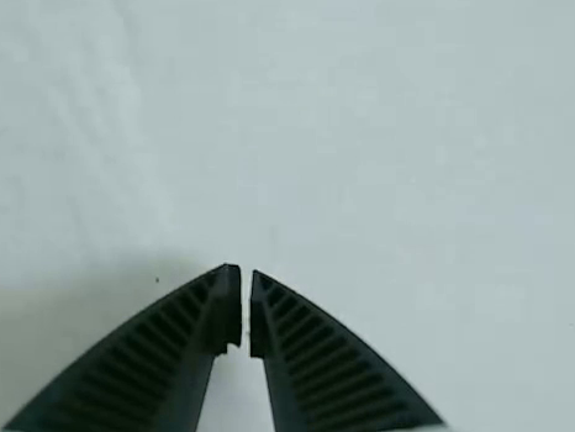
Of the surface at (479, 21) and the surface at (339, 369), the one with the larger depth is the surface at (479, 21).
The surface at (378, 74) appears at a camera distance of 154 mm.
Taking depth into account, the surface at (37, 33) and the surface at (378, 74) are 90 mm apart.
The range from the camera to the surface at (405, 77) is 155 mm.
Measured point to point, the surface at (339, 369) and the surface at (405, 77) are 91 mm apart.
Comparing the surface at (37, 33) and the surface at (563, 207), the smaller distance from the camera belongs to the surface at (37, 33).
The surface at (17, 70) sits 137 mm from the camera.
